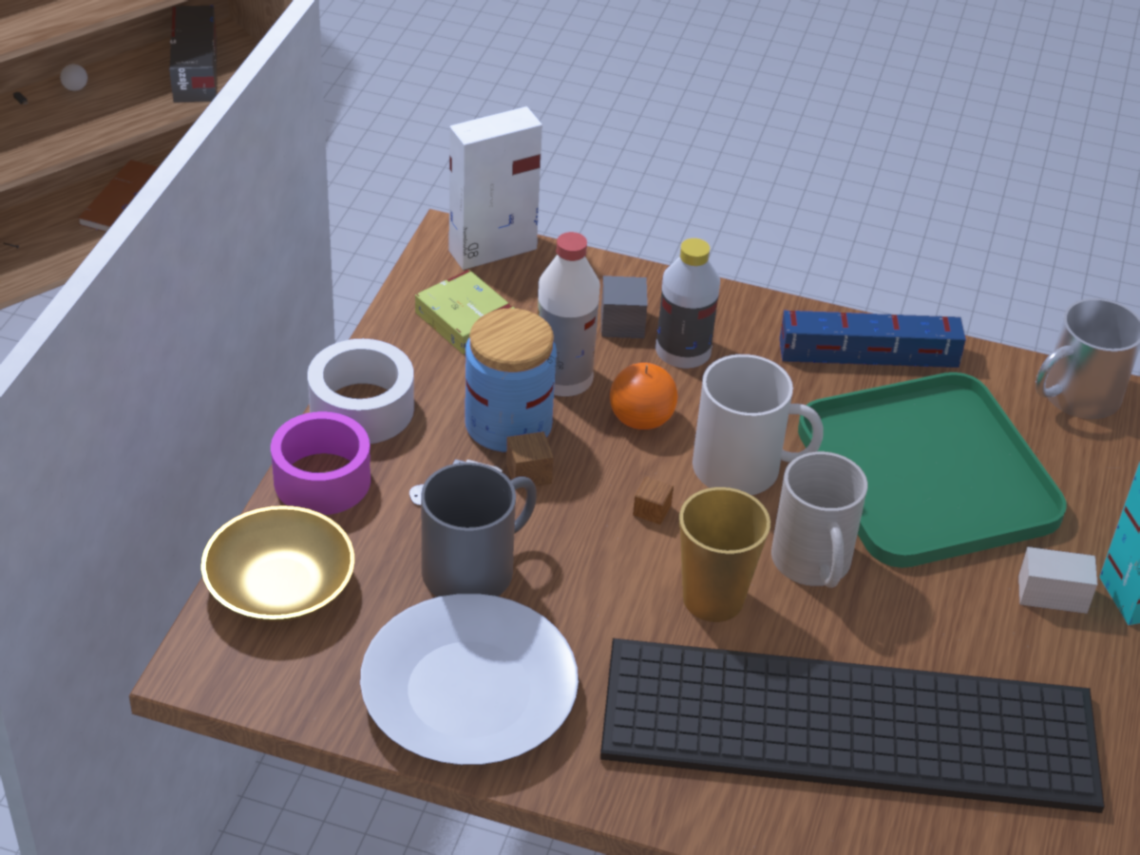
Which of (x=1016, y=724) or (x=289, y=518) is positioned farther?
(x=289, y=518)

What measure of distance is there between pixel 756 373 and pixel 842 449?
131 mm

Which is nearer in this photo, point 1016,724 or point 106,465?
point 1016,724

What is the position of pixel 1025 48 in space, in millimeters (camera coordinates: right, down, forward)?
(906, -753, 3905)

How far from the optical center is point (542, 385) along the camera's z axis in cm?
192.1

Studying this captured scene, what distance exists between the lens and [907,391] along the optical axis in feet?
6.755

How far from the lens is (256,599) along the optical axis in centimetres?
181.2

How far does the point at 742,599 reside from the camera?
181.5 centimetres

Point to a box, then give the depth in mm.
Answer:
[494, 186], 2118 mm

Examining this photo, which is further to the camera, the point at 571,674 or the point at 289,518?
the point at 289,518

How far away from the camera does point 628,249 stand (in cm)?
338.5

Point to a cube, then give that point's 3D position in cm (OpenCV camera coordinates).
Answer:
(623, 307), at (5.7, -12.7, 207.9)

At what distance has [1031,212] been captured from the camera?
11.536 ft

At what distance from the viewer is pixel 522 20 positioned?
12.773ft

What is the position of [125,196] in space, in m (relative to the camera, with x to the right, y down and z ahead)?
(-0.765, -0.399, 3.381)

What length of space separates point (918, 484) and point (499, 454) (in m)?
0.421

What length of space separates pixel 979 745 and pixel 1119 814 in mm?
130

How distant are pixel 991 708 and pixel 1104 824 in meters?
0.138

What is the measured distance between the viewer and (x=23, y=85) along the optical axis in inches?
127.54
